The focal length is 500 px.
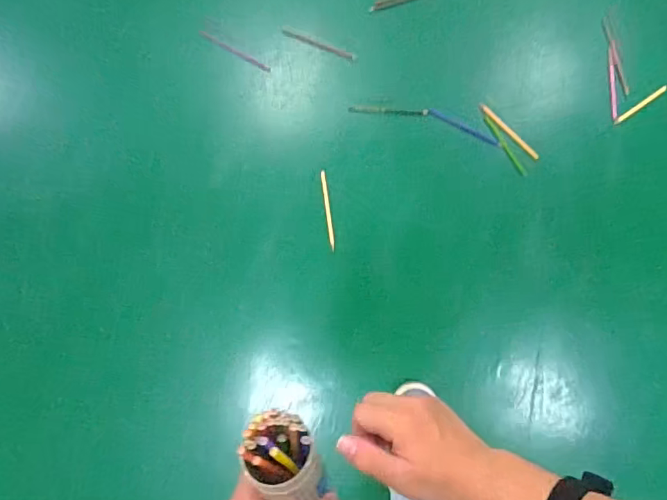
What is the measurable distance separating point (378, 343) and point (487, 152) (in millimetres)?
466

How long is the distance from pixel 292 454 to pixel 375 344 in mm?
617

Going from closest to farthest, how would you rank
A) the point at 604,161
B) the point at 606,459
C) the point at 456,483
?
the point at 456,483
the point at 606,459
the point at 604,161

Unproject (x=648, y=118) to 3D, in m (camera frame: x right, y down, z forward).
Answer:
(0.655, -0.273, 1.042)

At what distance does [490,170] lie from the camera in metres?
1.066

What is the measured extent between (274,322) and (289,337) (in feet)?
0.147

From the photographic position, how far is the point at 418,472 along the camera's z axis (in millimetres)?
392

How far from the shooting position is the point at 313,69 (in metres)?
1.079

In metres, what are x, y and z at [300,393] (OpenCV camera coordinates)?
(-0.068, 0.296, 1.036)

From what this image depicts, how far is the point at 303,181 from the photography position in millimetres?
1069

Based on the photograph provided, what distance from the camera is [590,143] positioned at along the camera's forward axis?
43.23 inches

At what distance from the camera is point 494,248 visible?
107.4 centimetres

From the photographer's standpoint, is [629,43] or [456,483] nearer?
[456,483]

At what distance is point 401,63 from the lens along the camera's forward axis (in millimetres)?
1083

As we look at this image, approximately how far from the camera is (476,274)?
3.508 feet

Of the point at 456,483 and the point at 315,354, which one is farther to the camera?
the point at 315,354

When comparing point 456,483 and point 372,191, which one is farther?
point 372,191

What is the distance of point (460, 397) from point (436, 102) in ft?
2.057

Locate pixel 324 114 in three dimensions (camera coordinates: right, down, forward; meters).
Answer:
(-0.018, -0.290, 1.070)

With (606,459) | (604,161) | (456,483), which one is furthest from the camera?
(604,161)

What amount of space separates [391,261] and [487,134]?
337 mm

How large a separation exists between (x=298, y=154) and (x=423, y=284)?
0.386 m

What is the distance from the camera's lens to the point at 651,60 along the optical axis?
3.361ft
